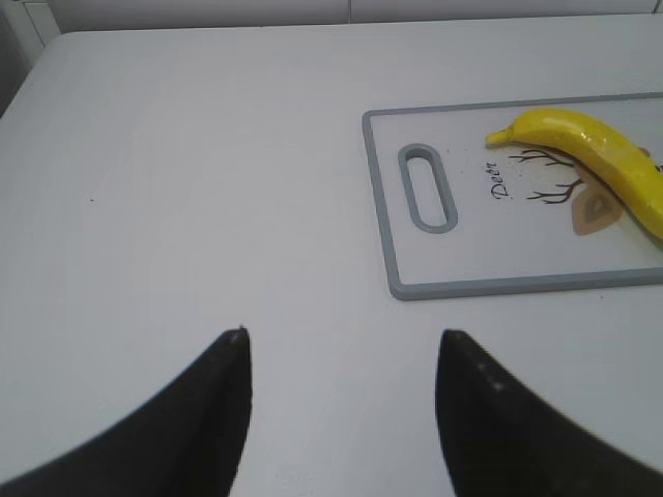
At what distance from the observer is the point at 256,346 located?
37.4 cm

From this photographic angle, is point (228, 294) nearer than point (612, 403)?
No

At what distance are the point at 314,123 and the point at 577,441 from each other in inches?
19.09

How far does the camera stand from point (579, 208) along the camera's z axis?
0.442 m

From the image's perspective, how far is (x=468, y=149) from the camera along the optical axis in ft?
1.619

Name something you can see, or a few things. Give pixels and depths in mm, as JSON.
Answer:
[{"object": "banana", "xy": [596, 155], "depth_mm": 449}, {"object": "board", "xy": [378, 198], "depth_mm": 458}]

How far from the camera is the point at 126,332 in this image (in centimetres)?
38.4

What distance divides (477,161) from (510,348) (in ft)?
0.625

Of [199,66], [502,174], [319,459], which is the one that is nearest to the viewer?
[319,459]

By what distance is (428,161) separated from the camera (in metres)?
0.489

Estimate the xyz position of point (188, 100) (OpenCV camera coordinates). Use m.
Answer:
(-0.162, -0.147, 0.565)

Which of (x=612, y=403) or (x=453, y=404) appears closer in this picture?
(x=453, y=404)

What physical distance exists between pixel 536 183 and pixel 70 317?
406 millimetres

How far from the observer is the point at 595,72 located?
57.4 centimetres

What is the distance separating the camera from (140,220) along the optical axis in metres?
0.455

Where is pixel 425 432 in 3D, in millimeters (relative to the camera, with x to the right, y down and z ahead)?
(59, 129, 332)

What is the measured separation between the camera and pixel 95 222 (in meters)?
0.455

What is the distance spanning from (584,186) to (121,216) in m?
0.415
